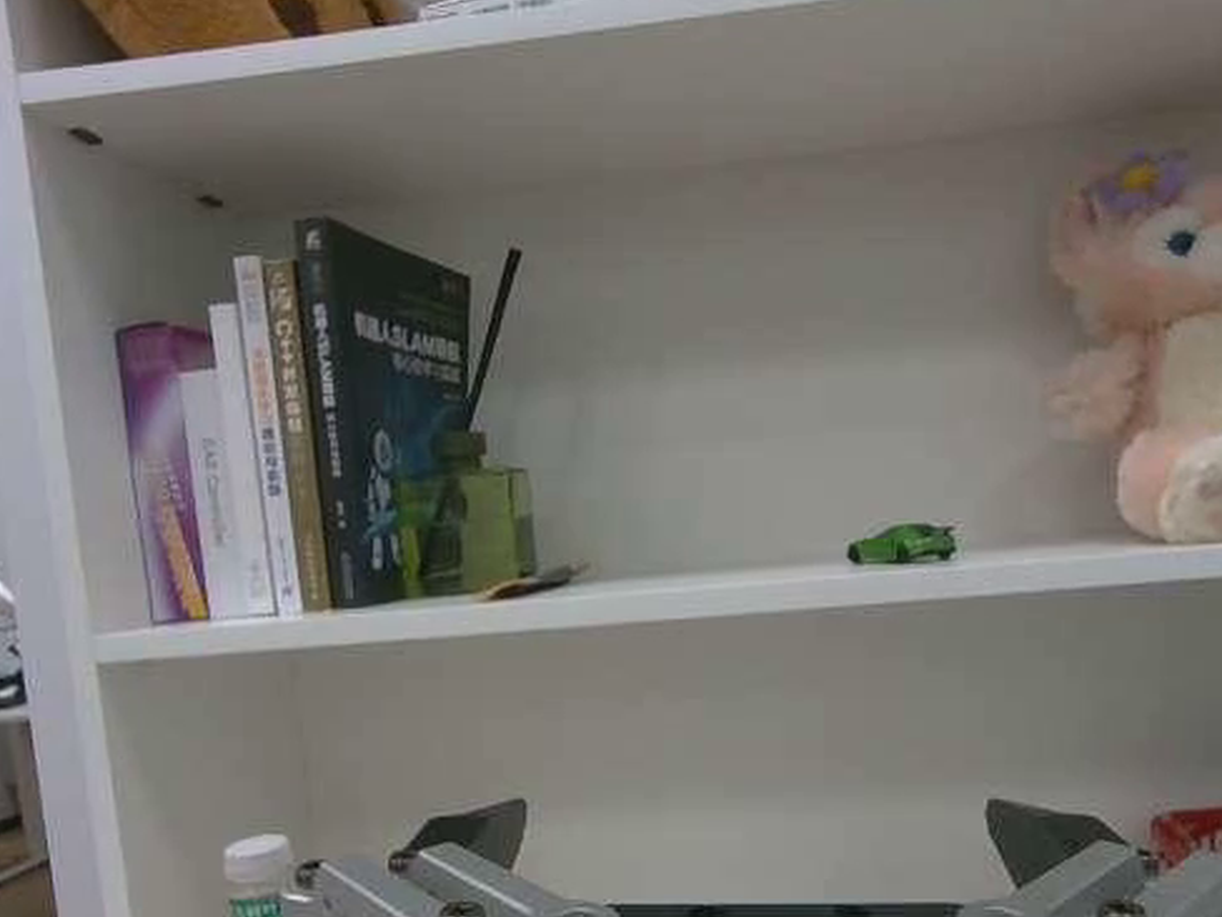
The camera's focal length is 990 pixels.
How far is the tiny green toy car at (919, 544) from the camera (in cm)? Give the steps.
Actual size ≈ 7.2 cm
Endpoints: (850, 544), (957, 544)
Size in the image = 957 − 850 = 107 px
Depth = focal length × actual size ÷ size in the image = 990 × 7.2 ÷ 107 = 66.6 cm
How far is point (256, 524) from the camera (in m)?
0.67
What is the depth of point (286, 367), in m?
0.65
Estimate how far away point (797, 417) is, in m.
0.81
